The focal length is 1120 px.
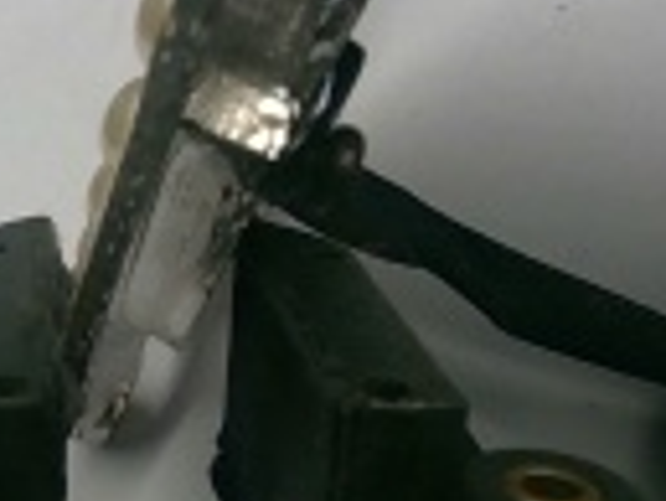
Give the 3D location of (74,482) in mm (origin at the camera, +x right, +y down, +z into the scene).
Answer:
(-34, 30, 142)

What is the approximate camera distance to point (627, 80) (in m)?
0.19

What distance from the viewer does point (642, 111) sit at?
184 mm

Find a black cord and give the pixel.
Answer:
[627, 338]

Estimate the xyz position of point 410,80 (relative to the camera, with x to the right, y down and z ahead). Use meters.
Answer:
(0.011, -0.027, 0.191)

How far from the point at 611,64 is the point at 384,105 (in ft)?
0.11

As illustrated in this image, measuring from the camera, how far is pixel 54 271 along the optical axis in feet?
0.35

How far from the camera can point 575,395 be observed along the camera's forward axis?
0.493 ft

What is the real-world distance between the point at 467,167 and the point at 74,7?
0.08 meters

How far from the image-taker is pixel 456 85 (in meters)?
0.19

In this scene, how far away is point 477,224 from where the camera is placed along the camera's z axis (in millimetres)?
170

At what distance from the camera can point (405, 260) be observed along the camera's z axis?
0.536 feet

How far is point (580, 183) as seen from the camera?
0.17 meters
